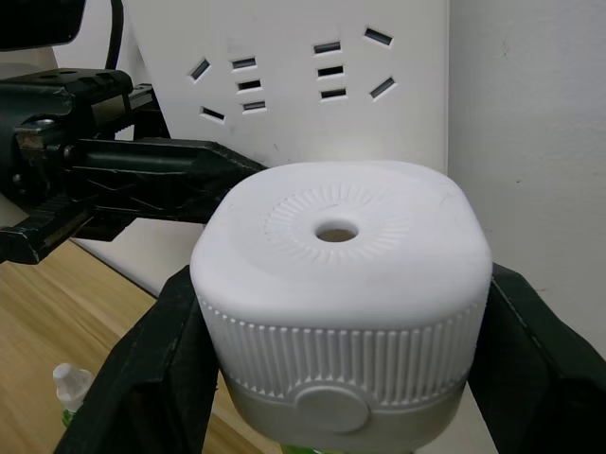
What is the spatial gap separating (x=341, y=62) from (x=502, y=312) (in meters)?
0.072

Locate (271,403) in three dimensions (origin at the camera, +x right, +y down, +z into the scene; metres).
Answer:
(-0.006, 0.034, 0.069)

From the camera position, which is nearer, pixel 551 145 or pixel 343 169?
pixel 343 169

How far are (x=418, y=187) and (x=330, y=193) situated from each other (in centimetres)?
2.0

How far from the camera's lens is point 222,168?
0.348 feet

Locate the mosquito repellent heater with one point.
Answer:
(341, 284)

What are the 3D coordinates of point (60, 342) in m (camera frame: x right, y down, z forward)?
(-0.240, 0.116, 0.357)

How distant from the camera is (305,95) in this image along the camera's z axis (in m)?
0.104

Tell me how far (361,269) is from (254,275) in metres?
0.018

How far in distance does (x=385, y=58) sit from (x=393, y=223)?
1.90 inches

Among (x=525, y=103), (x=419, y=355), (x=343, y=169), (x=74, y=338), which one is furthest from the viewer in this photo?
(x=74, y=338)

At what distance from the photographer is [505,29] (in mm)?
125

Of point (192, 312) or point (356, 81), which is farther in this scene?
point (356, 81)

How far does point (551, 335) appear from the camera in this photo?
62 millimetres

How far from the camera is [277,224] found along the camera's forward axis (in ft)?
0.249

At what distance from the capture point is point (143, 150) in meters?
0.111

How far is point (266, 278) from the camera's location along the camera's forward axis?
63mm

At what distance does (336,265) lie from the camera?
0.212 feet
